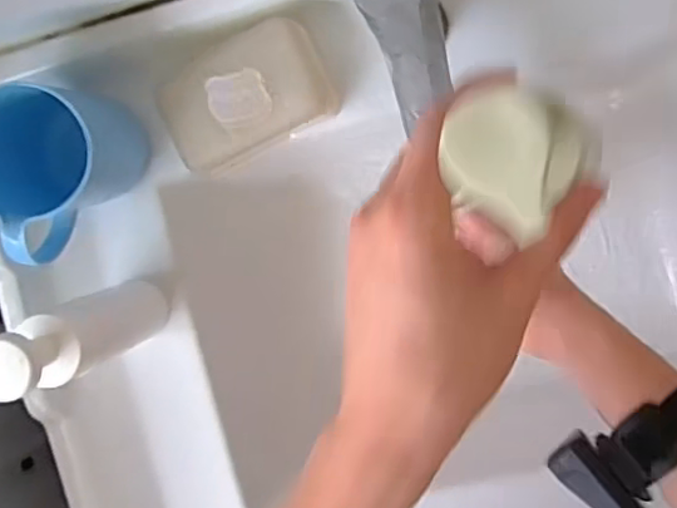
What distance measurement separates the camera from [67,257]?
1.859 ft

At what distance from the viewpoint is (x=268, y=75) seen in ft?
1.62

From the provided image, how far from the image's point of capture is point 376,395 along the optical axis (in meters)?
0.27

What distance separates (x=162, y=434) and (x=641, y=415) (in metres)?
0.37

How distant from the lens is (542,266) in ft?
0.90

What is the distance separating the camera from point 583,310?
16.75 inches

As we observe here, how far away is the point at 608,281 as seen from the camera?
61.3cm

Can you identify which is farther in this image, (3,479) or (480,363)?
(3,479)

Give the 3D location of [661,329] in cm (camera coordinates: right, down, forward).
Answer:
(28.6, 6.6, 59.6)

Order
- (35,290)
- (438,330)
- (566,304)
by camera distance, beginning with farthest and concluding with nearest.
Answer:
(35,290) → (566,304) → (438,330)

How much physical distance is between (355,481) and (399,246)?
8.8cm

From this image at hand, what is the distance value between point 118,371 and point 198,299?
83mm

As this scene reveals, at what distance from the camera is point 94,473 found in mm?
589

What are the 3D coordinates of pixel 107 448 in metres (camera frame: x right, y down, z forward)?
(-0.176, 0.149, 0.588)

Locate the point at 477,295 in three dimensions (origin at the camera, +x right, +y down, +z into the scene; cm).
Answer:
(5.4, 1.5, 26.3)

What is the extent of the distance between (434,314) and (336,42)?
295 mm

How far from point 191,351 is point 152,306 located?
4.7 cm

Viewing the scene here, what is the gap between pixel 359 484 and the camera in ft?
0.88

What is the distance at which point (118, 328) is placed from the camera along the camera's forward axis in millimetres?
550

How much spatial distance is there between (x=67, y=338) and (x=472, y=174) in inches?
11.97

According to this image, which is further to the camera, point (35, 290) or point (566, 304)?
point (35, 290)

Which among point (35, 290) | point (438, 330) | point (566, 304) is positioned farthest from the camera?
point (35, 290)

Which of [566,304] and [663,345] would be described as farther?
[663,345]
